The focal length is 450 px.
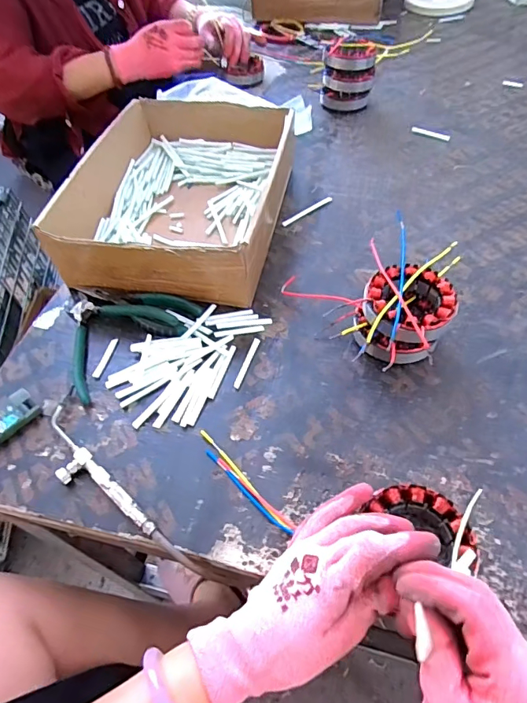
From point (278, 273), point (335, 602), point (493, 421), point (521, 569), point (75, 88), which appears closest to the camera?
point (335, 602)

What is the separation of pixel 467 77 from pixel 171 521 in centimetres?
93.7

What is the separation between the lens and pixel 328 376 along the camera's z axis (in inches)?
18.00

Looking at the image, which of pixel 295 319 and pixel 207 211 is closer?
pixel 295 319

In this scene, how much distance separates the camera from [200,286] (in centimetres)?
50.1

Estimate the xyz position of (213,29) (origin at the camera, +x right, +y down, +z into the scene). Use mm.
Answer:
(-92, -595, 829)

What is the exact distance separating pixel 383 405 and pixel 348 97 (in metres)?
0.601

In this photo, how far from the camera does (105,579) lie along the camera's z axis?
2.919 feet

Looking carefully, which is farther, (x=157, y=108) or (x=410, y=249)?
(x=157, y=108)

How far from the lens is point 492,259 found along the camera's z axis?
550 millimetres

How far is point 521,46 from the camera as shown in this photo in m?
0.913

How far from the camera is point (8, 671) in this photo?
13.52 inches

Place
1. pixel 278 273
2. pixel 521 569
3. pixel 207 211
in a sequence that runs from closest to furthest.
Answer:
pixel 521 569 → pixel 278 273 → pixel 207 211

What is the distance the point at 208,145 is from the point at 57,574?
0.858 metres

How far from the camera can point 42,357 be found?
19.11 inches

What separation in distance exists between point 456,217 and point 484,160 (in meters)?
0.151

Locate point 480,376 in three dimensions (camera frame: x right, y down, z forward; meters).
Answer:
(0.217, 0.025, 0.448)

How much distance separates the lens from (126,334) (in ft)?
1.626

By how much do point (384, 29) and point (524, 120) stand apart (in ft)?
1.555

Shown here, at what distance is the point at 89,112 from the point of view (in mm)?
823

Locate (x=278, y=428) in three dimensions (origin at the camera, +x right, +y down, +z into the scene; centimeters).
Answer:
(1.4, 7.3, 42.4)

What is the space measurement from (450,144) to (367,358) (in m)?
0.457

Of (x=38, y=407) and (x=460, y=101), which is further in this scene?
(x=460, y=101)
